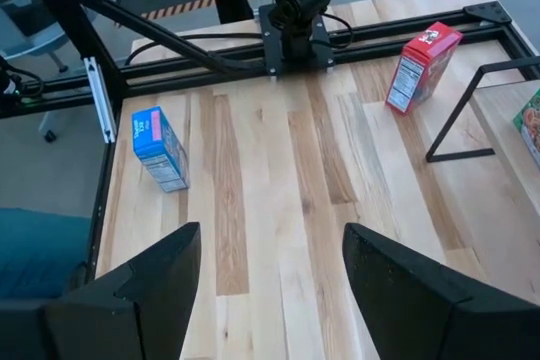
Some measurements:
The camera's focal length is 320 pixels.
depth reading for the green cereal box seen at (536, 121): 31.0 centimetres.
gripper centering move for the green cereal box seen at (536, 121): Right: 27.1 centimetres, up: 0.2 centimetres.
